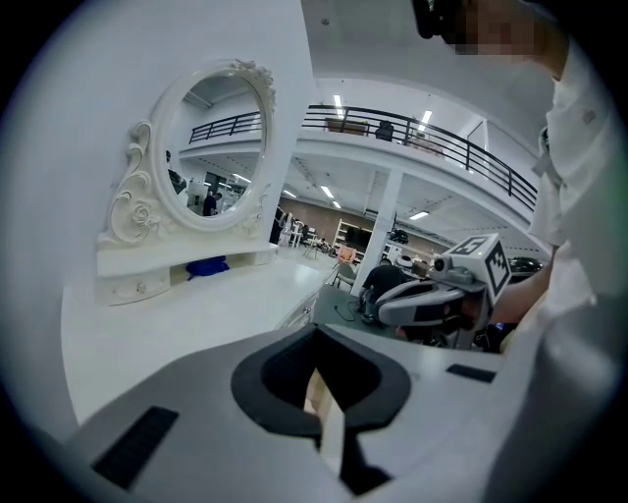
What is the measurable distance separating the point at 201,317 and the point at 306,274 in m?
0.556

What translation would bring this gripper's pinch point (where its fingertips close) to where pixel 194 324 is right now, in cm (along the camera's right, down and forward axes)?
(-26.6, 10.6, 14.0)

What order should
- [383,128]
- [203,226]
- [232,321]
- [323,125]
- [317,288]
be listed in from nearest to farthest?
[232,321]
[203,226]
[317,288]
[383,128]
[323,125]

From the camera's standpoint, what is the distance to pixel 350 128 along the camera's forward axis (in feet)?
8.517

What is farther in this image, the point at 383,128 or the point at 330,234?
the point at 330,234

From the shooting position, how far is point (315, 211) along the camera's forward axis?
5.494 m

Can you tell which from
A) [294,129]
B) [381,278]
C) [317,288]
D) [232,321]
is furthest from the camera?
[381,278]

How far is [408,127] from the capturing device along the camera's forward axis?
2.228 metres

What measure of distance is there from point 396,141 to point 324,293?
3360 millimetres

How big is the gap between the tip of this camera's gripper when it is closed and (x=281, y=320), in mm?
311

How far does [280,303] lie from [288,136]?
93.4cm

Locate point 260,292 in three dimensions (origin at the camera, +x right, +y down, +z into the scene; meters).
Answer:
(-0.181, 0.140, 0.475)

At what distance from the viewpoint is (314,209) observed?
18.022ft

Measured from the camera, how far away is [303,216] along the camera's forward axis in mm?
5584

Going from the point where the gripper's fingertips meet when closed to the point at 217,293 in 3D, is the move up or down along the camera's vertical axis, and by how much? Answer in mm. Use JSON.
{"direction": "down", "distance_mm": 73}

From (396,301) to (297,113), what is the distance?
1.149 metres

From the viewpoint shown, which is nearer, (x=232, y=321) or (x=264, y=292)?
(x=232, y=321)

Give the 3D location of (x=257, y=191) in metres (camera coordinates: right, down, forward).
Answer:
(-0.283, -0.302, 0.689)

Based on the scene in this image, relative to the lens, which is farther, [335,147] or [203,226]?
[335,147]

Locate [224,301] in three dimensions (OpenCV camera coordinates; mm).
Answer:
(-252, 141, 368)

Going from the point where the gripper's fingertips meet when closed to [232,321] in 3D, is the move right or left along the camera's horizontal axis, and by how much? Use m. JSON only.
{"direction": "left", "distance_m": 0.203}

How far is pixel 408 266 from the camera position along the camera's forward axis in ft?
8.120

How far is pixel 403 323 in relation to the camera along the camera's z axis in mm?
144

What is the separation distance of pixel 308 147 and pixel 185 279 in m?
3.308

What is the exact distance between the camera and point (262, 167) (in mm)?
675

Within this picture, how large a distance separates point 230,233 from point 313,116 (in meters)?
3.806

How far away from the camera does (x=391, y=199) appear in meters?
2.384
